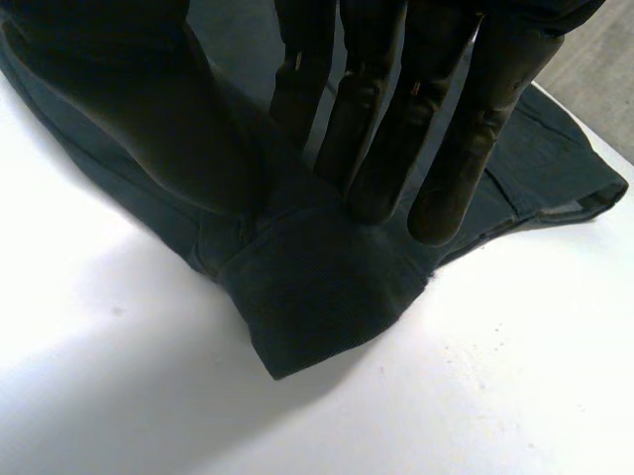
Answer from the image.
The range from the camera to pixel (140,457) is 4.2 inches.
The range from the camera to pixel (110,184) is 5.9 inches.
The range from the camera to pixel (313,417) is 5.1 inches.
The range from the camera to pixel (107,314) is 4.9 inches.
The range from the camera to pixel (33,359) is 4.3 inches.
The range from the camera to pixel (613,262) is 12.3 inches.
